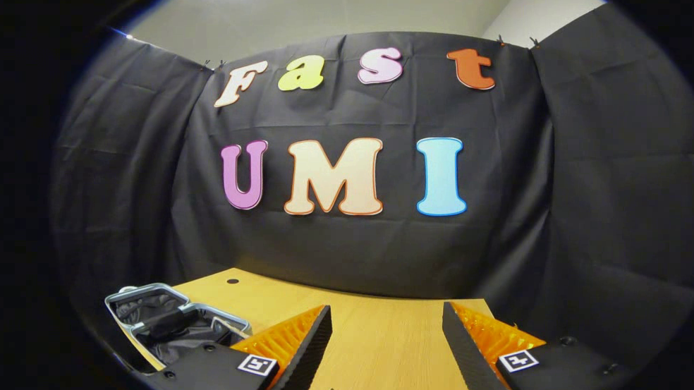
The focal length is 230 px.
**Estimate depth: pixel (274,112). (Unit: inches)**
35.1

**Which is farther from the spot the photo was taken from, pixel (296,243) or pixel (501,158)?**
pixel (296,243)

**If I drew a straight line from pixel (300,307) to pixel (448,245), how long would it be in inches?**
21.7

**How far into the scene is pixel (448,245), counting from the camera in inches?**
26.9

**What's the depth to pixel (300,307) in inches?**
25.3

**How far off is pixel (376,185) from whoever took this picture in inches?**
30.2

